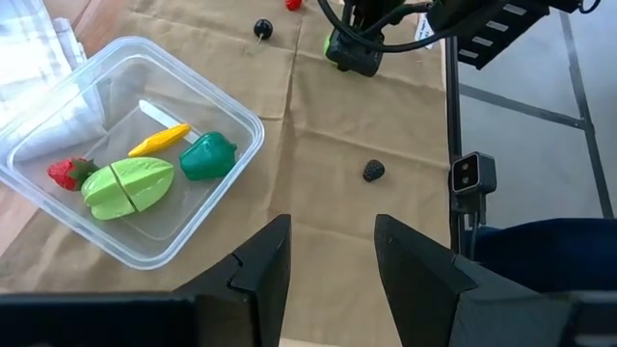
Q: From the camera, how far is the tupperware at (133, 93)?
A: Approx. 34.3 cm
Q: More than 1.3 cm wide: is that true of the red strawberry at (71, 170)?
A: Yes
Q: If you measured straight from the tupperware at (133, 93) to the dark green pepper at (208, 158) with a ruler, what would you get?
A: Approx. 12.6 cm
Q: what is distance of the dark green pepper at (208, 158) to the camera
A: Approx. 30.9 cm
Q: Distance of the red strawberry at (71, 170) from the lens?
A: Approx. 28.1 cm
